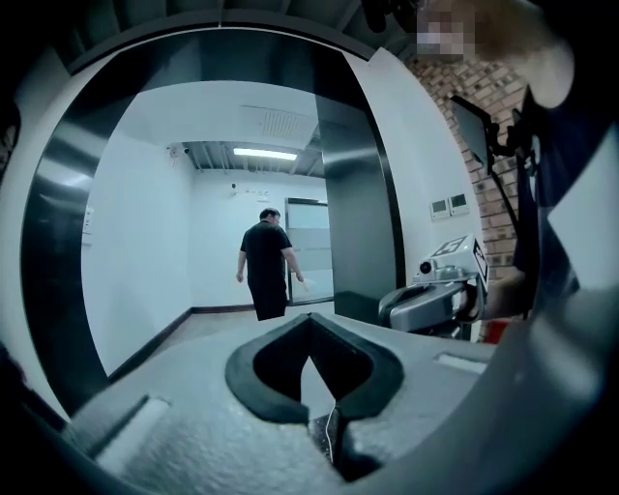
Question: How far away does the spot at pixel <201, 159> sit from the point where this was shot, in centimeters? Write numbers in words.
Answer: Two hundred fifty-four centimetres.

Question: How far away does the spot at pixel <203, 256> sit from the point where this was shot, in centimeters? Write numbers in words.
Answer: Two hundred sixty-nine centimetres.

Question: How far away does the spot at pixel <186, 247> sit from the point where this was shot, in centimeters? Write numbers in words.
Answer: Two hundred fifty centimetres.

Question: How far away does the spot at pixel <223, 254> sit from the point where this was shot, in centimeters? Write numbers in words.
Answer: Two hundred eighty-four centimetres.

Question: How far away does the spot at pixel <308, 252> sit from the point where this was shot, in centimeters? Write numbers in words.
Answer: Three hundred forty-six centimetres.

